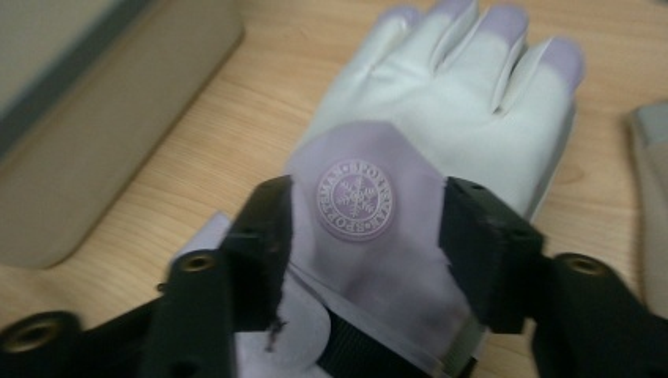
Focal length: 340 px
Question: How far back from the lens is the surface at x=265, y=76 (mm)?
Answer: 267 millimeters

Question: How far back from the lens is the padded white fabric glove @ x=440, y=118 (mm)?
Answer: 137 millimeters

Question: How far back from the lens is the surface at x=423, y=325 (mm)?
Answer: 114 millimeters

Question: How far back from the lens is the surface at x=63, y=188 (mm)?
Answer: 202 millimeters

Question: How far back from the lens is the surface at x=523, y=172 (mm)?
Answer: 113 millimeters

